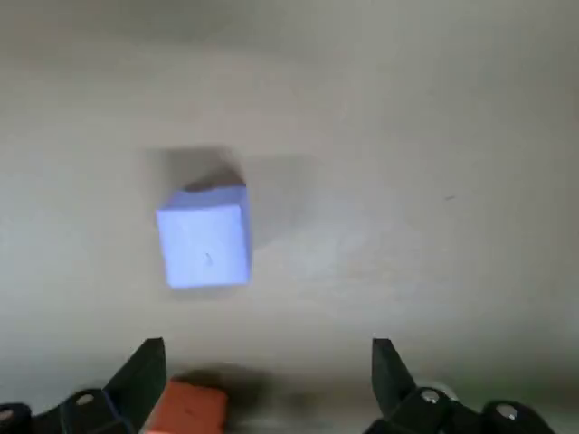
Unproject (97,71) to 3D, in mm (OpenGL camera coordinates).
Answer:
(-149, 113, -267)

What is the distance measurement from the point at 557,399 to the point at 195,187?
1.531 ft

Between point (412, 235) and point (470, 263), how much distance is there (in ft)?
0.226

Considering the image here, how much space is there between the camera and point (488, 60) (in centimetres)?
28.1

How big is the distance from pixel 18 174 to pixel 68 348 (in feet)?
0.572

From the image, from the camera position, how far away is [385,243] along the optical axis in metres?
0.328

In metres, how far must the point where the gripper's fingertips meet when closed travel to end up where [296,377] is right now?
0.245

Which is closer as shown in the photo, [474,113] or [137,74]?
[137,74]

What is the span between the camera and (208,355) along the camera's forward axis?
0.356 m

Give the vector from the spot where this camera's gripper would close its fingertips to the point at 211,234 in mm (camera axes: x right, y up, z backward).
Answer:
(-45, 44, -79)

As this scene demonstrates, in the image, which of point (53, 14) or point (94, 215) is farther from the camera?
point (94, 215)

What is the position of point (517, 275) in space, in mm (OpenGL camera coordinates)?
(226, -57, -347)

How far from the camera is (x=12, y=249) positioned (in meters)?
0.308

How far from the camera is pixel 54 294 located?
1.064 ft

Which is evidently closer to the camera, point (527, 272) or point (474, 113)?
point (474, 113)

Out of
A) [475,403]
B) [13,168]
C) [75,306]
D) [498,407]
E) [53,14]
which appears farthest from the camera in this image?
[475,403]

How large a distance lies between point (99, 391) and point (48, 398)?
1.165ft

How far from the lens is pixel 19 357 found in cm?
34.4

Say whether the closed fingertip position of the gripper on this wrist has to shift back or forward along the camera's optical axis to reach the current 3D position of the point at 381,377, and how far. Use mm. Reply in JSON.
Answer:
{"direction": "back", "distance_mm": 30}

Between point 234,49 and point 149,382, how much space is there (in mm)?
237

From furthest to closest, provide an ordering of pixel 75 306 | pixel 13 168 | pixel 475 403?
pixel 475 403, pixel 75 306, pixel 13 168

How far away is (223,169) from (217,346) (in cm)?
18.1

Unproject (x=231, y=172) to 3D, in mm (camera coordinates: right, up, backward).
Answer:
(-51, 39, -298)

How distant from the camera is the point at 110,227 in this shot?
0.307 m

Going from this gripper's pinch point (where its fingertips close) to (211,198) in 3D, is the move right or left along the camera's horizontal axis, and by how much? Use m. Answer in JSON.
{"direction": "left", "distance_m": 0.051}

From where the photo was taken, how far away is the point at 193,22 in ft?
0.853

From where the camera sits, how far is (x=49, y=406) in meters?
0.365
